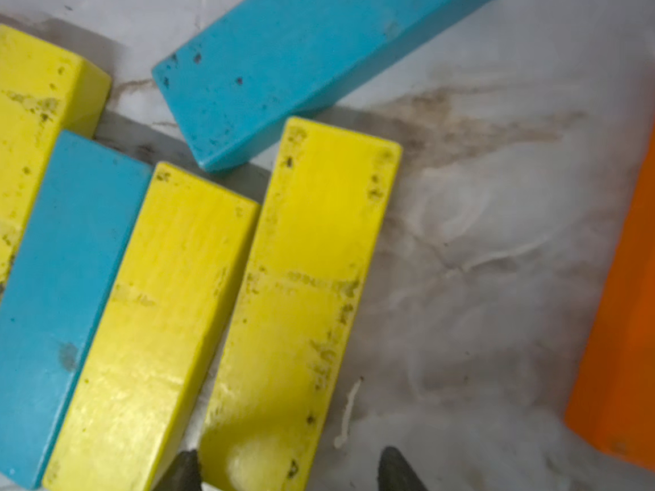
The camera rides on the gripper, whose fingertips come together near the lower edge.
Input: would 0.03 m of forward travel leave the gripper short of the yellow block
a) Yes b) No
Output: b)
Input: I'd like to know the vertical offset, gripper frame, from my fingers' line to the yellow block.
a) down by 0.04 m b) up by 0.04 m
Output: b)
